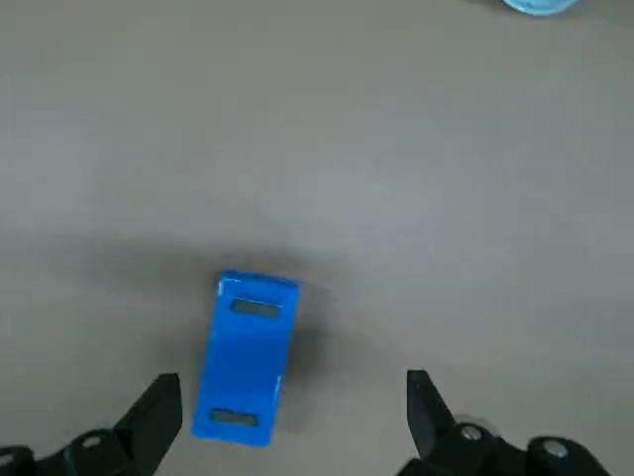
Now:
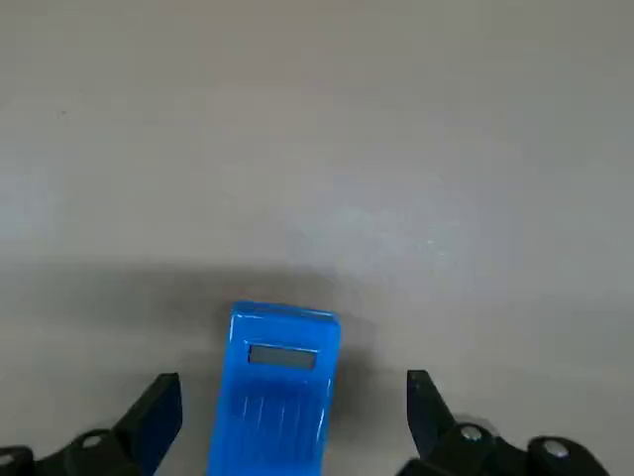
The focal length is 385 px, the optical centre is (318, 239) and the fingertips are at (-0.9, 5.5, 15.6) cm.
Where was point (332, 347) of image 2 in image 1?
[292, 304]
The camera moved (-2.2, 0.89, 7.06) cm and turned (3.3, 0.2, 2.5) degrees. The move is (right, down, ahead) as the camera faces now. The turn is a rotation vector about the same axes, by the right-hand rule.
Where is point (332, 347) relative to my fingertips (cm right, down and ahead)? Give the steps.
Match in image 1: (292, 304)
Lens distortion: small
Without the rotation = (292, 304) rotated by (-3.3, -0.2, -2.5) degrees = (294, 328)
Parallax in x = 294 - 332 = -38 px
Pixels from centre = 294 - 318 = -24 px
Depth = (focal length · move right - pixels from centre · move ahead) / parallax = (385 · (-2.2) - (-24) · 7.06) / (-38) = (-847 - (-169.44)) / (-38) = -677.56 / (-38) = 17.8 cm
Right of the camera = (x - centre x) · depth / focal length = (332 - 318) · 17.8 / 385 = 0.6 cm
Down from the camera = (y - centre y) · depth / focal length = (347 - 239) · 17.8 / 385 = 5.0 cm
Offset = (right, down, depth) - fingertips = (0.6, 5.0, 17.8) - (-0.9, 5.5, 15.6) = (1.5, -0.5, 2.2) cm
Between the fingers? no
